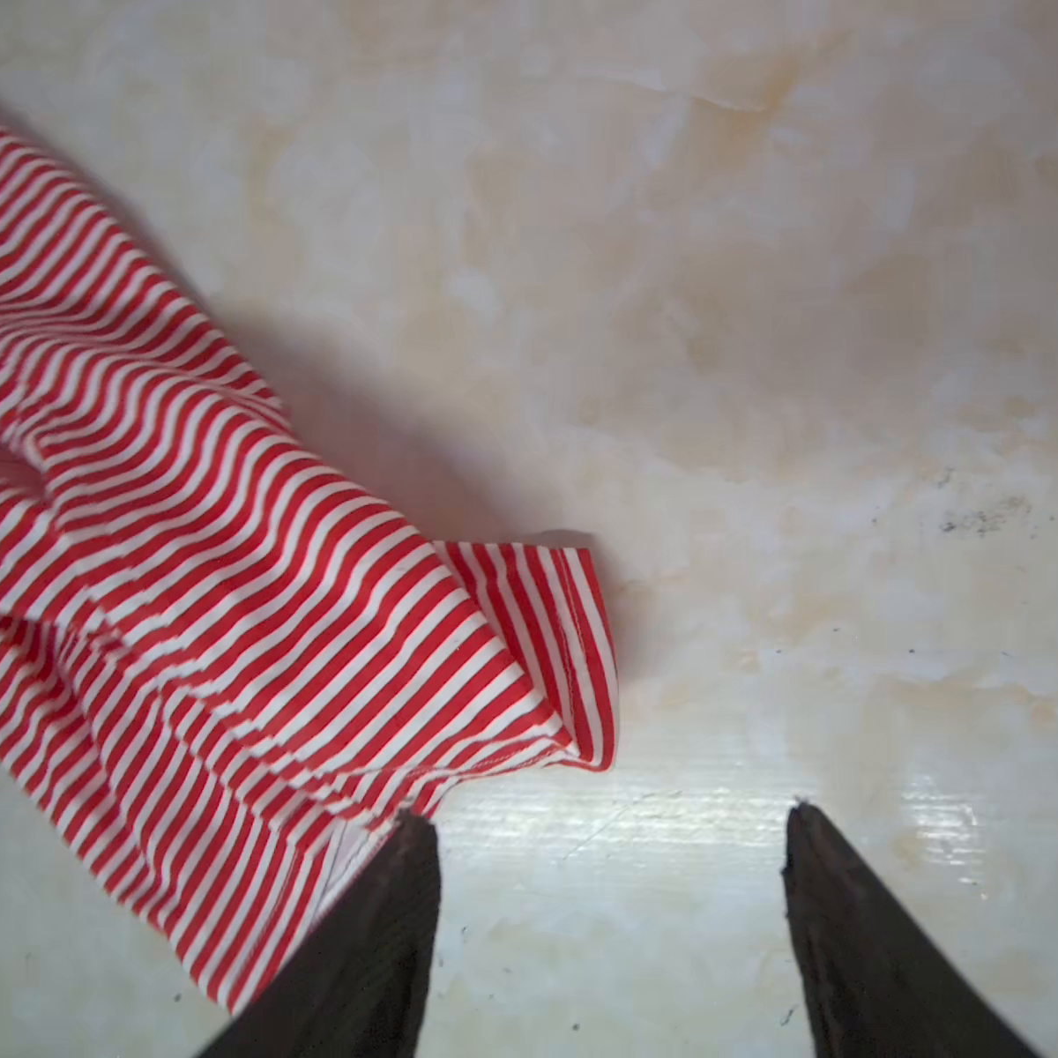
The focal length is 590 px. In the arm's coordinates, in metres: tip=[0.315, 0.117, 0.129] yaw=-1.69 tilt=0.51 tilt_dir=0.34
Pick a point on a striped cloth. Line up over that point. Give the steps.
Striped cloth: pixel (230, 670)
Spot straight below the gripper: (688, 649)
Gap right in the picture ≈ -0.155 m
Gap up in the picture ≈ -0.006 m
Picture right, in the arm's axes = (cos(yaw), sin(yaw)) = (cos(-1.69), sin(-1.69)) = (-0.119, -0.993)
Picture up, in the arm's axes = (-sin(yaw), cos(yaw)) = (0.993, -0.119)
Move = gap right * picture right + gap up * picture up = -0.155 * (-0.119, -0.993) + (-0.006) * (0.993, -0.119) = (0.012, 0.155) m
New position = tip + move = (0.315, 0.117) + (0.012, 0.155) = (0.327, 0.272) m
Length of the move = sqrt(0.012^2 + 0.155^2) = 0.155 m
Lined up before the move (within 0.02 m)? 0.155 >= 0.02, so no
